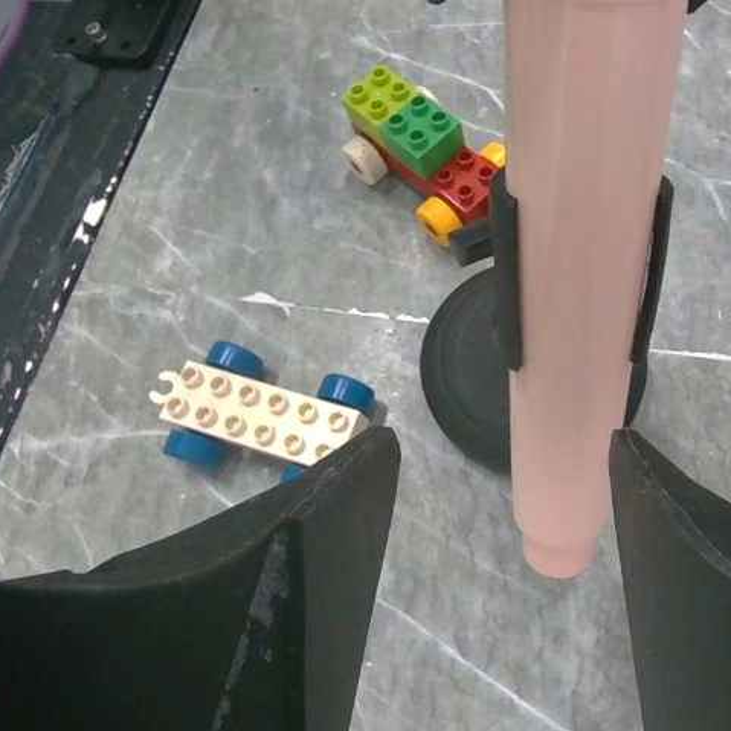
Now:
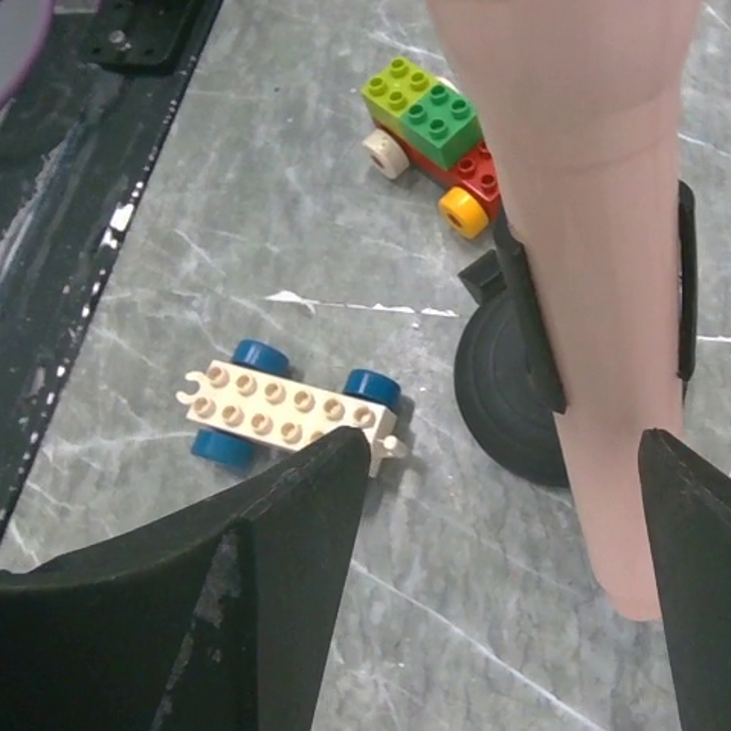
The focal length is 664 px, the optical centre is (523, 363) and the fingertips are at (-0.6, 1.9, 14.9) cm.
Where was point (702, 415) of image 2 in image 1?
[666, 427]
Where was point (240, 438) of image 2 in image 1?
[213, 439]
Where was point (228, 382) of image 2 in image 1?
[202, 383]
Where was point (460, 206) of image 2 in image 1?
[436, 215]
